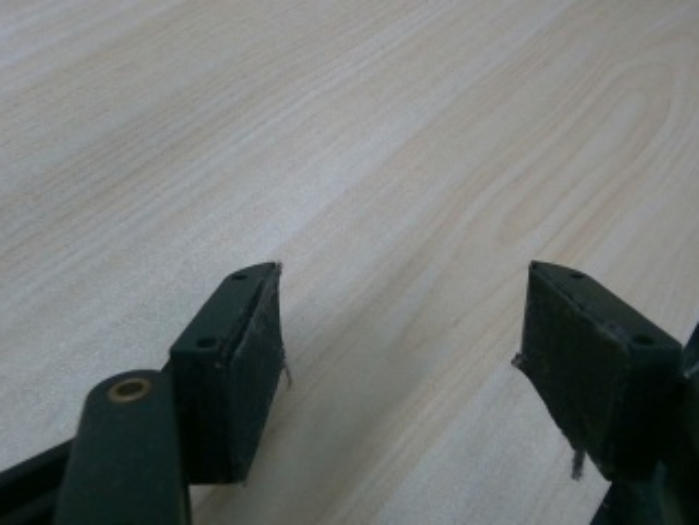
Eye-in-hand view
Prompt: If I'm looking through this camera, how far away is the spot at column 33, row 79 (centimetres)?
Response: approx. 13.1 centimetres

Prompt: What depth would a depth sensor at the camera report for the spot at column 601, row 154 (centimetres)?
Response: approx. 16.8 centimetres

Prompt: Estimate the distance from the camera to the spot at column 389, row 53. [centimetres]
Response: approx. 16.4 centimetres

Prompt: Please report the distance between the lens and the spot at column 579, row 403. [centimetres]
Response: approx. 7.6 centimetres

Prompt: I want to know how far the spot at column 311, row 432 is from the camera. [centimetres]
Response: approx. 11.2 centimetres

